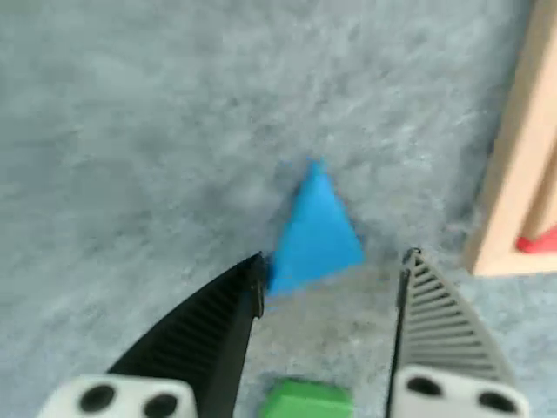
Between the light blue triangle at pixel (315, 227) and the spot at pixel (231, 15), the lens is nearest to the spot at pixel (231, 15).
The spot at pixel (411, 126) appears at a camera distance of 10.2 cm.
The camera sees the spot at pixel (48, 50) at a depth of 8.5 cm.
